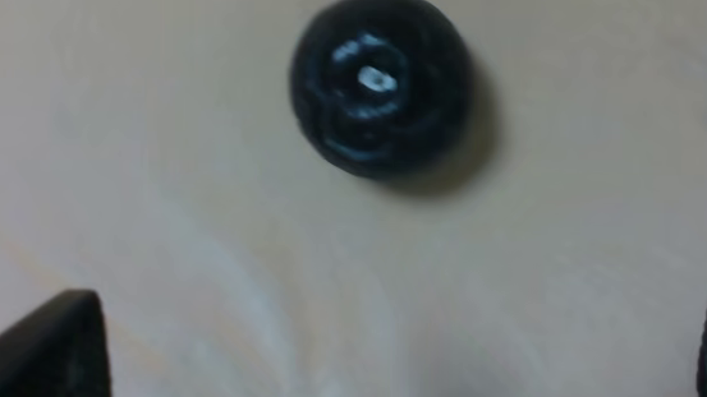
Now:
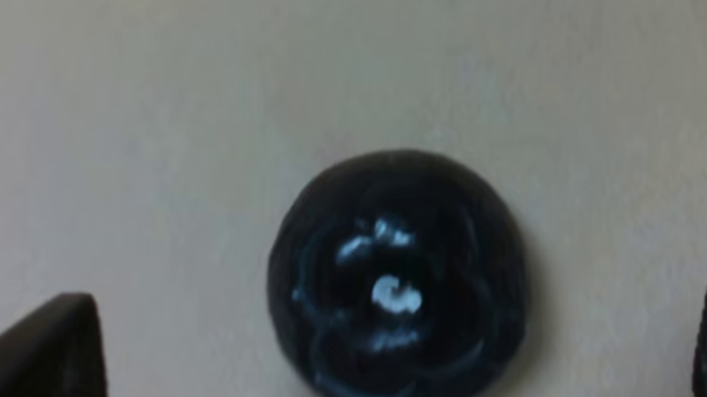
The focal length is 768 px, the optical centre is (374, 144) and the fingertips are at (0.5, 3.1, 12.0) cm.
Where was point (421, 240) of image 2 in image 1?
[391, 42]
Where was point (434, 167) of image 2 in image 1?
out of view
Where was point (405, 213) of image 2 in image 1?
[380, 25]
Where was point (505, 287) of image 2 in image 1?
[451, 72]
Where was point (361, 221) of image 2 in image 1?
[349, 32]
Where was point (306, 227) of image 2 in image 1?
[312, 42]
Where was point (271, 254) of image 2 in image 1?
[290, 67]
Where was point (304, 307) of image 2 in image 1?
[315, 92]
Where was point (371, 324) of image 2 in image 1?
[361, 100]
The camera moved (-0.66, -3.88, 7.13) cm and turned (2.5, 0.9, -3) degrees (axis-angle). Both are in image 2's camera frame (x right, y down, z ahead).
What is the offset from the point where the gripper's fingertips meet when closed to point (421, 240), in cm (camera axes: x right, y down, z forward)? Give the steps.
Same point in image 1: (391, 42)
Lens distortion: small
Corrected for the turn = (391, 42) rotated by (-2.5, -0.9, 3) degrees = (383, 77)
Parallax in y = 77 - 240 = -163 px
Pixels from centre = 77 - 144 = -67 px
Depth = (focal length * move down - pixels from centre * move ahead) / parallax = (768 * (-3.88) - (-67) * 7.13) / (-163) = (-2979.84 - (-477.71)) / (-163) = -2502.13 / (-163) = 15.4 cm
Right of the camera = (x - centre x) * depth / focal length = (421 - 374) * 15.4 / 768 = 0.9 cm
Down from the camera = (y - centre y) * depth / focal length = (240 - 144) * 15.4 / 768 = 1.9 cm
From the fingertips = (right, down, depth) - fingertips = (0.9, 1.9, 15.4) - (0.5, 3.1, 12.0) = (0.4, -1.2, 3.4) cm
Between the fingers? no
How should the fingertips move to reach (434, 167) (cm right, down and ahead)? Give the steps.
Same point in image 1: out of view, so can't triangulate
Depth by eye ≈ 16.2 cm
Right of the camera = (x - centre x) * depth / focal length = (434 - 374) * 16.2 / 768 = 1.3 cm
Down from the camera = (y - centre y) * depth / focal length = (167 - 144) * 16.2 / 768 = 0.5 cm
From the fingertips = (right, down, depth) - fingertips = (1.3, 0.5, 16.2) - (0.5, 3.1, 12.0) = (0.8, -2.6, 4.2) cm
Between the fingers? no
